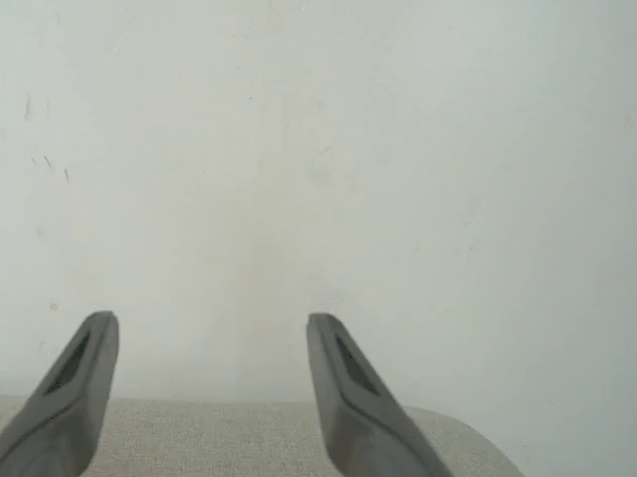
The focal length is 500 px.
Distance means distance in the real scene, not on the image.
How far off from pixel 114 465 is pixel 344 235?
1.078 ft

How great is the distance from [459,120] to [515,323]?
24.8 centimetres

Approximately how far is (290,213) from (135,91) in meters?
0.20

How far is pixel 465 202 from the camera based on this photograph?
0.58 m

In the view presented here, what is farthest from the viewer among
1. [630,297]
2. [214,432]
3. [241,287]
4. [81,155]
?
[630,297]

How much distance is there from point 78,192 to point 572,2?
1.701 ft

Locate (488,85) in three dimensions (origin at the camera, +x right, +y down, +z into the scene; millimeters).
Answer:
(162, -151, 543)

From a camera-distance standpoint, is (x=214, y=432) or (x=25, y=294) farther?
(x=25, y=294)

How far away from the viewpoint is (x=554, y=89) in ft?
1.83

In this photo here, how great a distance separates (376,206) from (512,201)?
14.6cm

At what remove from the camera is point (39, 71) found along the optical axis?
1.468 feet

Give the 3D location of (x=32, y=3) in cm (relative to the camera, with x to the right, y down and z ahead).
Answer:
(-26.5, -22.3, 43.1)

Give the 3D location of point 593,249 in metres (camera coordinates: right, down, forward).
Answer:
(0.297, 0.013, 0.620)

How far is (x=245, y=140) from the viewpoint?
1.668 ft

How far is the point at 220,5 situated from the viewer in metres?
0.47

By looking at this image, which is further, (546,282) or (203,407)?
(546,282)

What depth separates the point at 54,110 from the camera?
46.0 centimetres

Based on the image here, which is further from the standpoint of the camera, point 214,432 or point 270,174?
point 270,174

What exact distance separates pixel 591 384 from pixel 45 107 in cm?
70.7

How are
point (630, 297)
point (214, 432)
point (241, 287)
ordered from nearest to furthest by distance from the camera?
point (214, 432)
point (241, 287)
point (630, 297)

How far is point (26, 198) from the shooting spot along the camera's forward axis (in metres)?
0.48

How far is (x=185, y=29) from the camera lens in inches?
18.39

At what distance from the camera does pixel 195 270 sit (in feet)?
1.76
